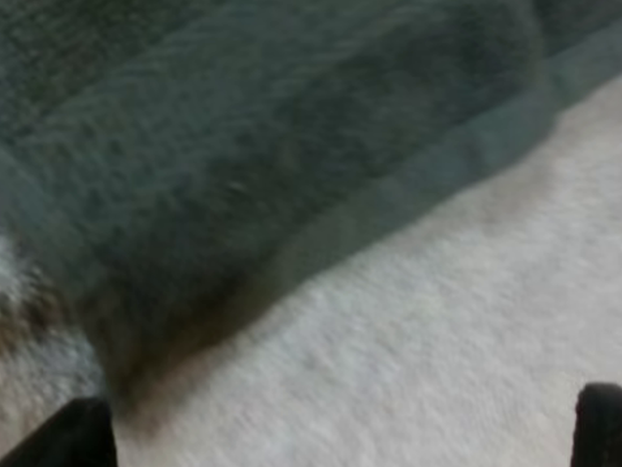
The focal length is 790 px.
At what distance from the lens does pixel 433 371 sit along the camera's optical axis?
20.2 cm

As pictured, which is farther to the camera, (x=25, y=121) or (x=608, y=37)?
(x=608, y=37)

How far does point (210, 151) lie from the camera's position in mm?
153

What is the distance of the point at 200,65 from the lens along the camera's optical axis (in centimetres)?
14.9

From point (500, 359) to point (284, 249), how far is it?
8.1cm

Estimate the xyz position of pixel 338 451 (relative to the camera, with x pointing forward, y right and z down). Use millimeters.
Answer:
(186, 6, 51)

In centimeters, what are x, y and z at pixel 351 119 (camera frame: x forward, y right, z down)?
(17.2, 0.9, -2.5)

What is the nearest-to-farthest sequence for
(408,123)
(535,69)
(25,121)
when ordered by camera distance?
(25,121)
(408,123)
(535,69)

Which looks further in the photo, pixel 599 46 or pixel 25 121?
pixel 599 46

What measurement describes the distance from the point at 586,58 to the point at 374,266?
0.088 m

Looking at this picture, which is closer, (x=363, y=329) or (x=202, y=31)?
(x=202, y=31)

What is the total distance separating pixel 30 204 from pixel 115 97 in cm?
2.4

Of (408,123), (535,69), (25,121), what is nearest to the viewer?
(25,121)

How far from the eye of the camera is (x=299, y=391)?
17.7 centimetres

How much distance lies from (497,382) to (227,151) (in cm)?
10.8

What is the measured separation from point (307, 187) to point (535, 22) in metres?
0.081

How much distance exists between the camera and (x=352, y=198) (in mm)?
177

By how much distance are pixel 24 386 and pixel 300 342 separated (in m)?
0.060

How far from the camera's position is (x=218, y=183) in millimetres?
155

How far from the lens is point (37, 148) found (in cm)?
13.5

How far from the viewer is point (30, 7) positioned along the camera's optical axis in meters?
0.131

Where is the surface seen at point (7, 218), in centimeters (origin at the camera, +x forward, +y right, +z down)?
(13.5, -5.1, -0.3)

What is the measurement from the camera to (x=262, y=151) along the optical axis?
0.525 ft
